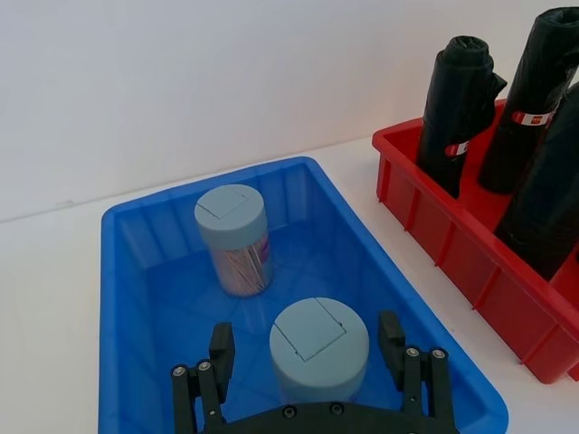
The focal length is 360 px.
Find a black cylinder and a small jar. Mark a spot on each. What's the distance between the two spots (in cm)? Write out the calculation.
Black cylinder: pixel (549, 61), depth ≈ 26.8 cm
Small jar: pixel (230, 212), depth ≈ 24.2 cm
Offset across the image ≈ 26.3 cm
Depth offset = 26.8 - 24.2 = 2.6 cm
Total distance = √(offset across the image² + depth offset²) = √(26.3² + 2.6²) = 26.4 cm
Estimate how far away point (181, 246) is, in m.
0.31
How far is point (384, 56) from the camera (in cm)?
40.5
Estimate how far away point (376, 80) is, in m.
0.42
